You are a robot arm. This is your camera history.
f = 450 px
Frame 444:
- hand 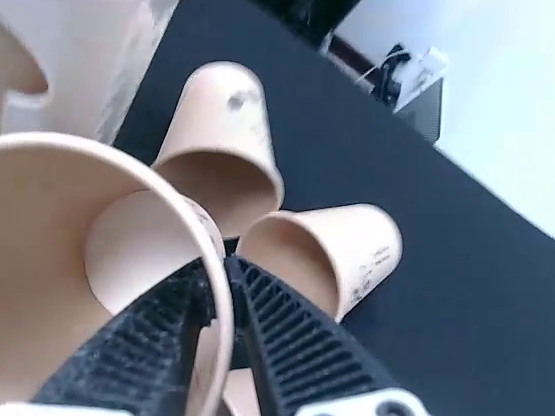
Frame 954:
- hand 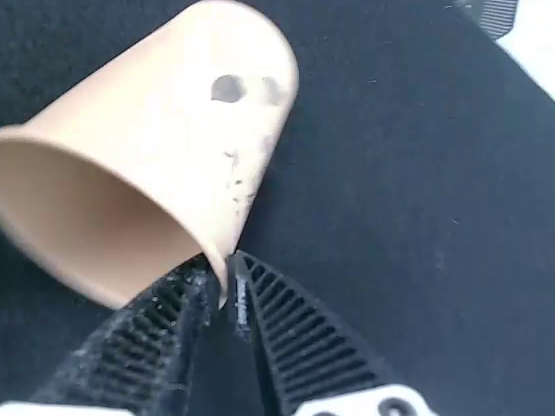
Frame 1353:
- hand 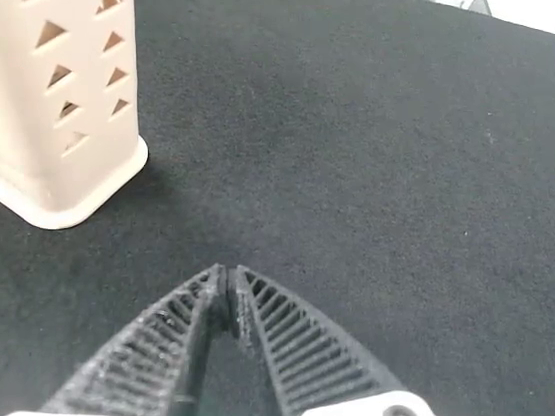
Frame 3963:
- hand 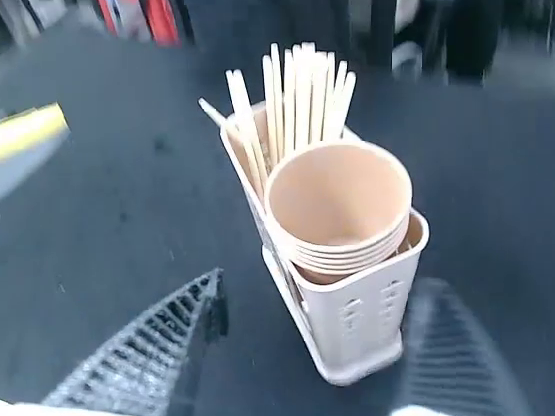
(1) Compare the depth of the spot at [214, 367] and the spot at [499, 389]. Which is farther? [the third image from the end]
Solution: the spot at [499, 389]
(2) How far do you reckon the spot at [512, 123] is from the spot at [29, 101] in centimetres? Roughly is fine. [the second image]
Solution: 27 cm
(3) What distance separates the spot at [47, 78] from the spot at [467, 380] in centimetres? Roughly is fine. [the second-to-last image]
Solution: 20 cm
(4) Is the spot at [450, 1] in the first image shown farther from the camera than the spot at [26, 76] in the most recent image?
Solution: yes
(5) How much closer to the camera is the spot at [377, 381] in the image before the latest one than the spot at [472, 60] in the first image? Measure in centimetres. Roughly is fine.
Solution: 108 cm
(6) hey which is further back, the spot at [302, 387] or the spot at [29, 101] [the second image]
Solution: the spot at [29, 101]
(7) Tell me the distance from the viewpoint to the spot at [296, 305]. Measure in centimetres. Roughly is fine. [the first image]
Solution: 11 cm
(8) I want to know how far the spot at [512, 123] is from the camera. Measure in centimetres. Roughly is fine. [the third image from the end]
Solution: 29 cm
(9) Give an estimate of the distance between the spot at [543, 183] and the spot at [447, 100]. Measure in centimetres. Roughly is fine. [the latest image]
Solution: 13 cm
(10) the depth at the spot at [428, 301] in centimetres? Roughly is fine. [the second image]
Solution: 23 cm
